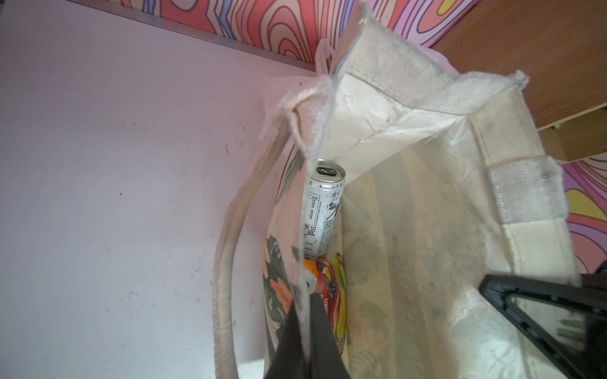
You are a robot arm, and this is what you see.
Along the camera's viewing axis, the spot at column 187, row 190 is 334 millimeters out.
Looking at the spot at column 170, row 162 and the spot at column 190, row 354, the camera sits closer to the spot at column 190, row 354.
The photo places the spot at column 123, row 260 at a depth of 284 millimeters.
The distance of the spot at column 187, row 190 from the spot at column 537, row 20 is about 605 millimeters.
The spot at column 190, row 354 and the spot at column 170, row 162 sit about 260 millimeters from each other.
